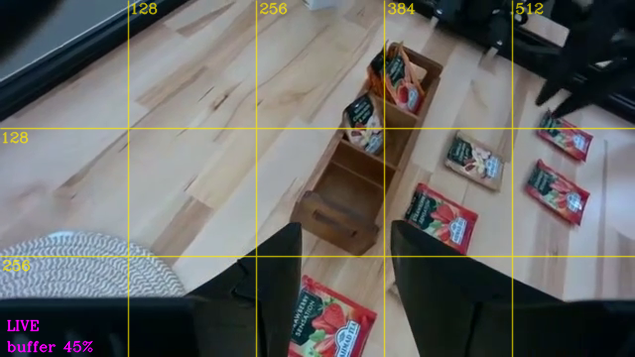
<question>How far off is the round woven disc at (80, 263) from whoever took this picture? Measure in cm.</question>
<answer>25.9</answer>
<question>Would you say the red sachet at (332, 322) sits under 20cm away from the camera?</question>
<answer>No</answer>
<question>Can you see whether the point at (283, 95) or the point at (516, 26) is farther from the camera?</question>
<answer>point at (516, 26)</answer>
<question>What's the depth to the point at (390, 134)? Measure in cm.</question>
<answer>37.6</answer>
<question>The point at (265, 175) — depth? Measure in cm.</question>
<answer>34.0</answer>
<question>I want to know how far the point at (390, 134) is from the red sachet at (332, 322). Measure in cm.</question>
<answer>21.5</answer>
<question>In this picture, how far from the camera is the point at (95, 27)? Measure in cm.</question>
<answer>36.7</answer>
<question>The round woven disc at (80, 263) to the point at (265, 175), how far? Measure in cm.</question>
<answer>17.6</answer>
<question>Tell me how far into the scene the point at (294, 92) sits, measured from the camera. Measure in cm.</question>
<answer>40.4</answer>
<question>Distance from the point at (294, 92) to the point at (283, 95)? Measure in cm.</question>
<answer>1.5</answer>
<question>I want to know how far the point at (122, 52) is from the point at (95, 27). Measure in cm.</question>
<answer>3.6</answer>
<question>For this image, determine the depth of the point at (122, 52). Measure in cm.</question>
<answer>38.0</answer>
